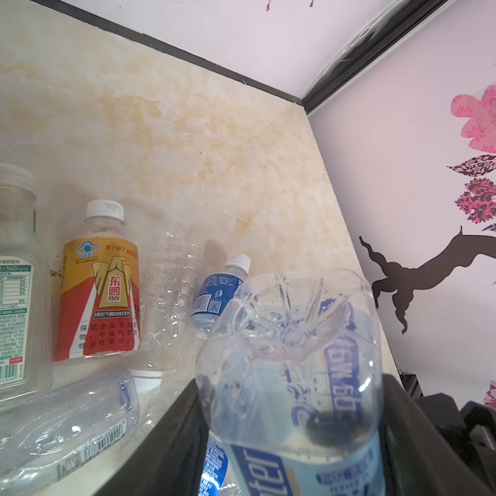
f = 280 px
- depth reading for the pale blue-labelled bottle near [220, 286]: 31.1 cm
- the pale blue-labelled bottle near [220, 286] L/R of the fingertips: left
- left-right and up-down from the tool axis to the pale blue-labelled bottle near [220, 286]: left: 7.5 cm, down: 9.9 cm
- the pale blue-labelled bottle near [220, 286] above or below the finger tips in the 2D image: above
